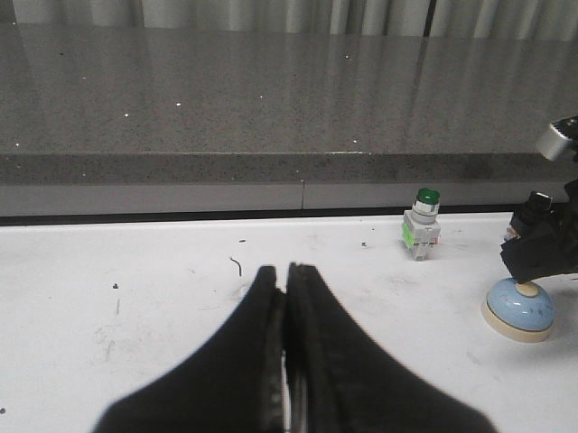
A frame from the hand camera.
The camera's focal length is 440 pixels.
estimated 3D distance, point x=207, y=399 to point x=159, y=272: 43.3 cm.
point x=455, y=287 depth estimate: 47.5 cm.
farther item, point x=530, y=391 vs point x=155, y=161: Point x=155, y=161.
